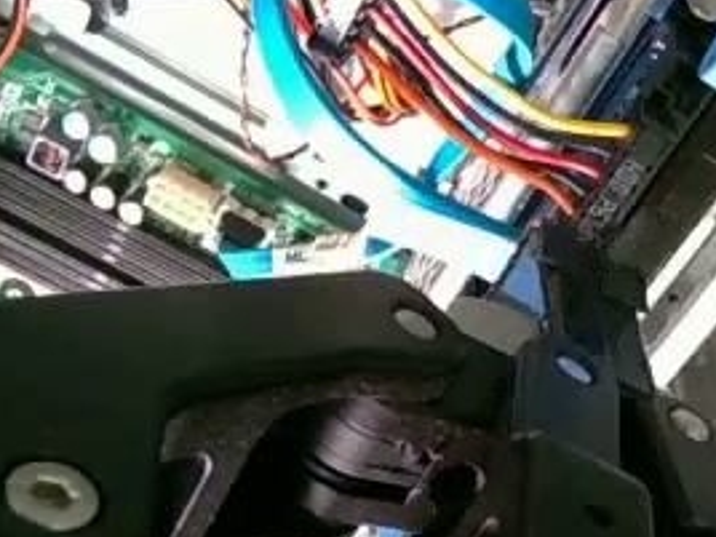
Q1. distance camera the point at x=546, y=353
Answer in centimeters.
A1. It's roughly 12.3 cm from the lens.

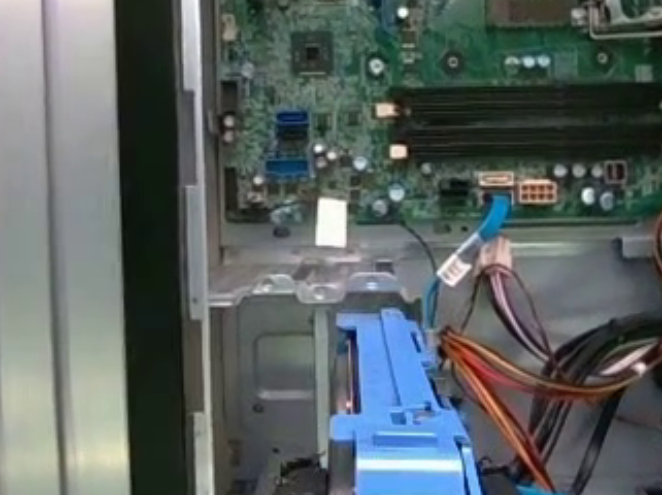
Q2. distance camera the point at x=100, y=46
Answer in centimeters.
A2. It's roughly 43.5 cm from the lens.

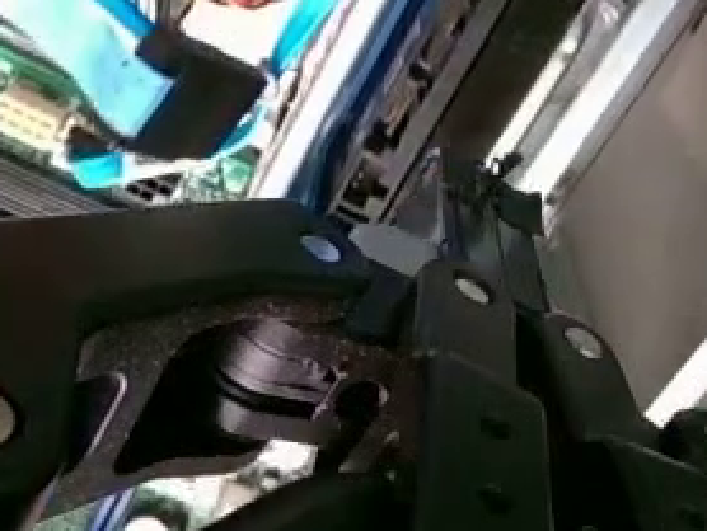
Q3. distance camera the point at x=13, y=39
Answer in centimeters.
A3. It's roughly 31.7 cm from the lens.

